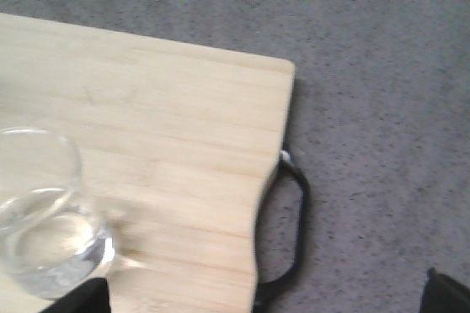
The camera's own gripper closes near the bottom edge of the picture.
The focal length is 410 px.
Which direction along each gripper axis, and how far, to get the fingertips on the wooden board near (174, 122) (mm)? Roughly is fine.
left 59 mm / up 22 mm / forward 156 mm
